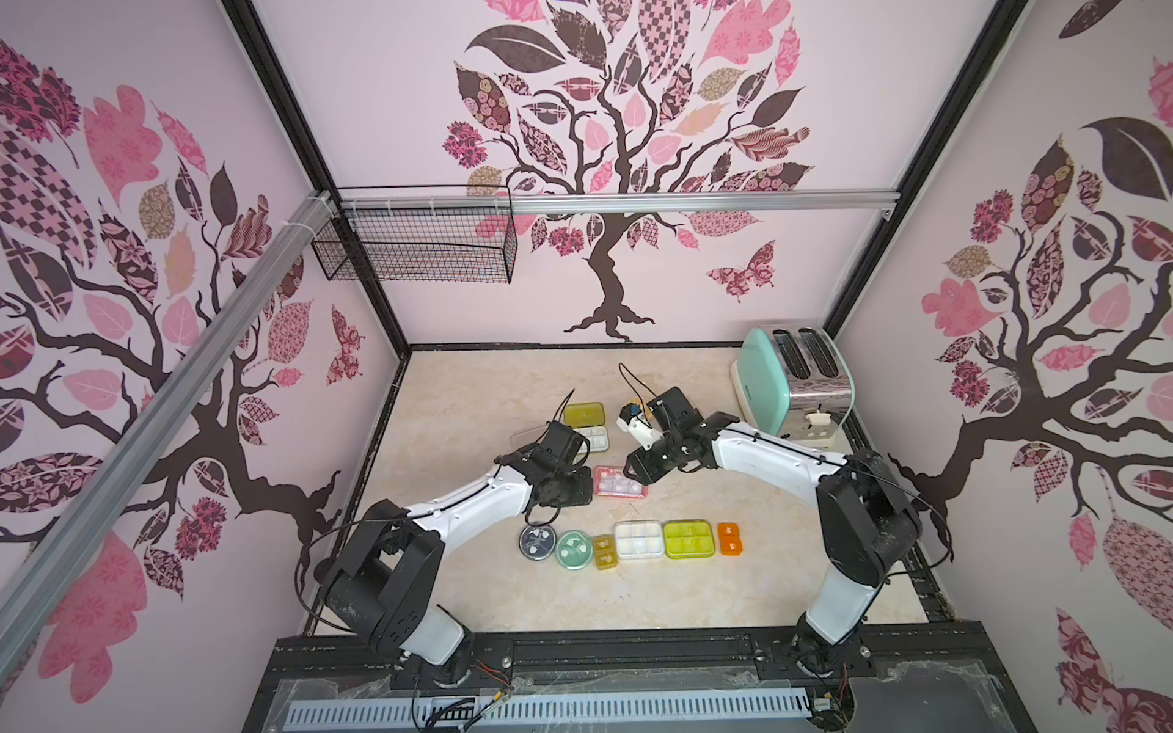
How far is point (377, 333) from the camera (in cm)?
115.7
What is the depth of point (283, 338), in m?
0.801
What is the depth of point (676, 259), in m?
1.092
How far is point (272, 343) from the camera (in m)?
0.775
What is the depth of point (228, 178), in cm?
68.1
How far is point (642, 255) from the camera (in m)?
1.076
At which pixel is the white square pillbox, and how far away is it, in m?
(637, 539), 0.879 m
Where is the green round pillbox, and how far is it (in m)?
(573, 548), 0.864 m
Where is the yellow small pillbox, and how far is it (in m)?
(606, 556), 0.845 m
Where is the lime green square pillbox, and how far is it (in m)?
(683, 539), 0.881 m
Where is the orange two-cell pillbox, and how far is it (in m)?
(731, 543), 0.864 m
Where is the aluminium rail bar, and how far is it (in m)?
(880, 201), 0.947 m
